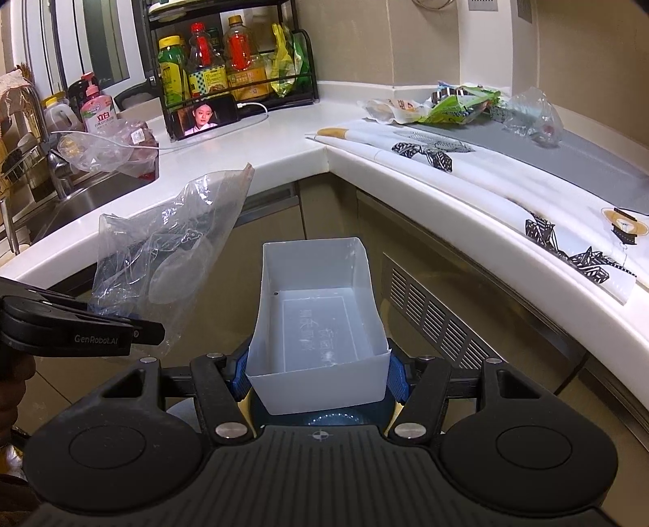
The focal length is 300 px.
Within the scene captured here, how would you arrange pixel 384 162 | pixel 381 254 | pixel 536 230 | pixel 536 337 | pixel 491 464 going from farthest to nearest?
pixel 381 254, pixel 384 162, pixel 536 337, pixel 536 230, pixel 491 464

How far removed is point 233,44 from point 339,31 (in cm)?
26.8

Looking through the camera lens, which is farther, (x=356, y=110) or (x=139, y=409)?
(x=356, y=110)

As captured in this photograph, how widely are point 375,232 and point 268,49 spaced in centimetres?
66.3

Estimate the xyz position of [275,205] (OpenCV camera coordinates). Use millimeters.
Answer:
(-74, -97, 425)

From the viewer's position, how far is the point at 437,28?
0.487 metres

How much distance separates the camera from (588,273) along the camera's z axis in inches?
6.20

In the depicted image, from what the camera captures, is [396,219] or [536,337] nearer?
[536,337]

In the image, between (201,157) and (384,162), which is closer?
(384,162)

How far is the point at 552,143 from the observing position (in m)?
0.386

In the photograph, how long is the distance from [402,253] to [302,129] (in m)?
0.299

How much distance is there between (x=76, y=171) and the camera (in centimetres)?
56.3

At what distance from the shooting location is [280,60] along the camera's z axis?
660 millimetres

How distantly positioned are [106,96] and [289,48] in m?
0.517

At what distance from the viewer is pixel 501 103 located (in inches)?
17.98

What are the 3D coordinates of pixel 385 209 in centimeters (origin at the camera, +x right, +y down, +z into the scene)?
(7.5, -8.1, 38.0)

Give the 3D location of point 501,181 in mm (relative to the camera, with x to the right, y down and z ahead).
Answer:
(165, -87, 244)

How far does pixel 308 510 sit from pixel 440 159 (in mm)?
312

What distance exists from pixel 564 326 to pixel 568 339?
0.112 feet

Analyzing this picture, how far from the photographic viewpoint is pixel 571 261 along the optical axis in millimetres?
170

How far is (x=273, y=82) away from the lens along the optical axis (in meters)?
0.689

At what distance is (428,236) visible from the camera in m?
0.325

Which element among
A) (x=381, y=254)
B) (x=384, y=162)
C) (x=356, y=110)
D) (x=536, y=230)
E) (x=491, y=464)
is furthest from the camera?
(x=356, y=110)
